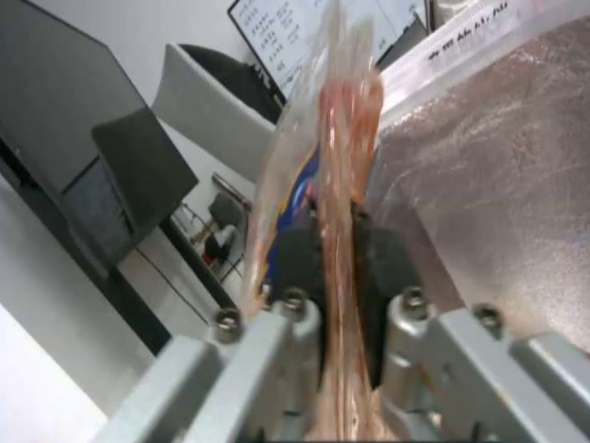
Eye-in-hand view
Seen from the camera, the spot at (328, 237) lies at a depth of 0.111 m.
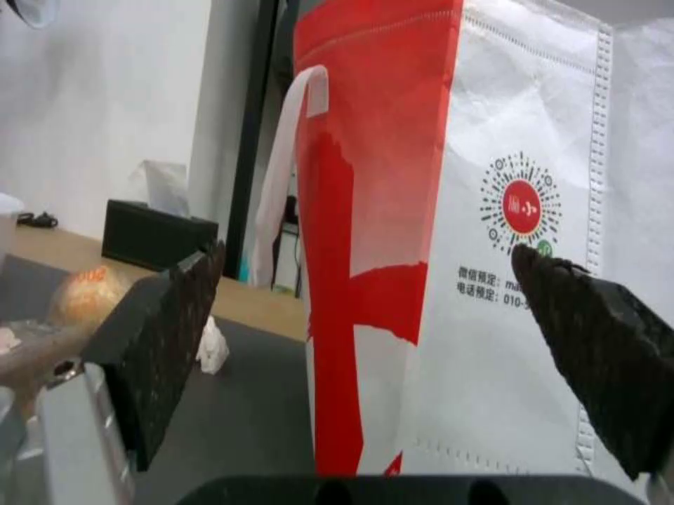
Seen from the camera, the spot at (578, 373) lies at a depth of 0.092 m.
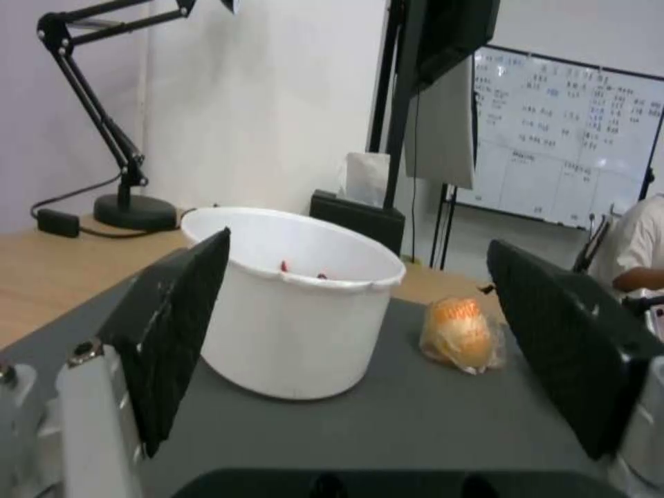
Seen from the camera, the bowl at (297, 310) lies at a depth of 0.263 m.
